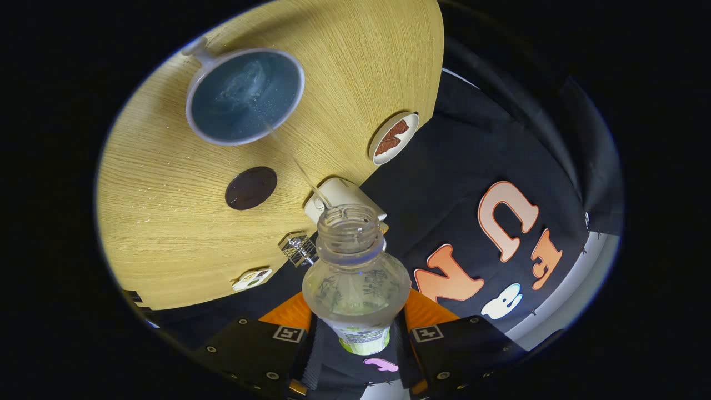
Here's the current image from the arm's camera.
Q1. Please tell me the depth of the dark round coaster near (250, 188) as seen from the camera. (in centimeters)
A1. 27.7

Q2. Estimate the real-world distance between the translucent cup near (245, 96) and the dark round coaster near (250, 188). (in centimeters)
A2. 20.0

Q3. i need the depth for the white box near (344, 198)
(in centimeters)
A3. 41.2

